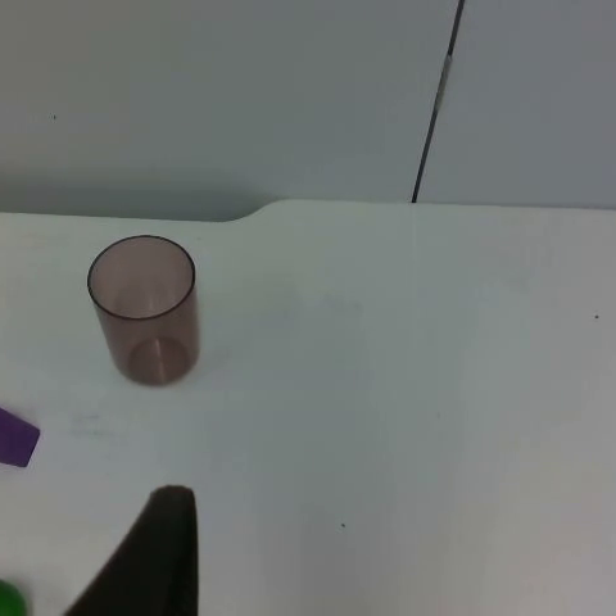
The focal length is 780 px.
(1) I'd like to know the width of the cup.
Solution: 2.5 in.
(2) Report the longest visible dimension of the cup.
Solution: 4.2 in.
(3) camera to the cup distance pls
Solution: 21.3 in.
